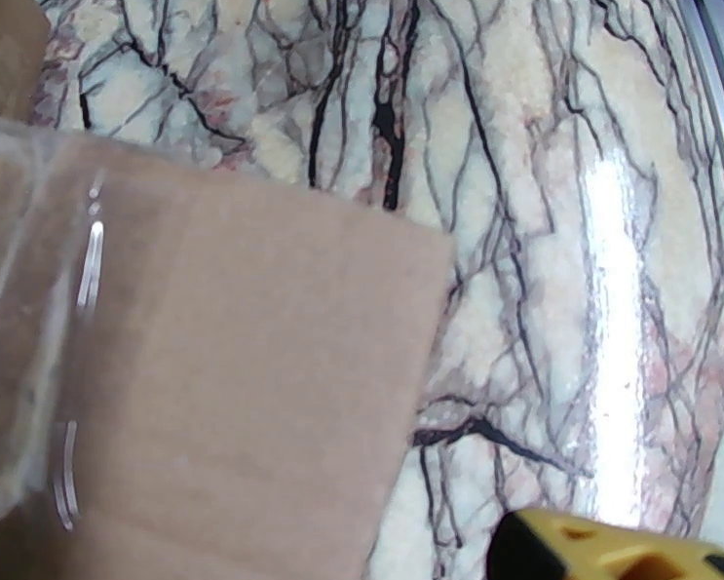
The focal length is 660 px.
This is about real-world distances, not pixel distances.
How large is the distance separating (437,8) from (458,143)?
7.6cm

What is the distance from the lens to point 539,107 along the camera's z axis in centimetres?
28.3

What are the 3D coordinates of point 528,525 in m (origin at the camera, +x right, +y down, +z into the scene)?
(0.027, 0.036, 0.091)

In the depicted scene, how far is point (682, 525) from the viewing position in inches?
9.25

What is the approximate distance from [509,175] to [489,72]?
0.173 feet

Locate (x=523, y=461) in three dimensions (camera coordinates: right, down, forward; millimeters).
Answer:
(66, 68, 246)

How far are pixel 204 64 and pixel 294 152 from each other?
68mm

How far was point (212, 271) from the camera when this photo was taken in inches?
3.73

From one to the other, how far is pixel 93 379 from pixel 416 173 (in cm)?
20.8

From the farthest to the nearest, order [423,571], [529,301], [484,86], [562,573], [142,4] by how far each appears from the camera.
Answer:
1. [142,4]
2. [484,86]
3. [529,301]
4. [423,571]
5. [562,573]

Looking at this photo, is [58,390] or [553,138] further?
[553,138]

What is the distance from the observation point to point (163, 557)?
82mm

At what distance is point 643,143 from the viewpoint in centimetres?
27.7

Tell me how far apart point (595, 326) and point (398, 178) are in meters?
0.11

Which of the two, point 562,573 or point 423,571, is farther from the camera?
point 423,571

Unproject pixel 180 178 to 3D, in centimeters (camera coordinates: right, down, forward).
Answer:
(-2.9, -1.8, 10.0)

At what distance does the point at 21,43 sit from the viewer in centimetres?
27.5

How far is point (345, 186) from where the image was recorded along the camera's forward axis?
27.7 cm

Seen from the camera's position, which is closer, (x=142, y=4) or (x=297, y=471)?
(x=297, y=471)

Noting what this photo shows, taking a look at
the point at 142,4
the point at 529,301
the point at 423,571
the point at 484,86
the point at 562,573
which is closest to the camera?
the point at 562,573

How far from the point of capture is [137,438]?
87 millimetres

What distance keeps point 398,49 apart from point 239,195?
0.22 metres

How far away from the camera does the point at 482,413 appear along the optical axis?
0.825ft
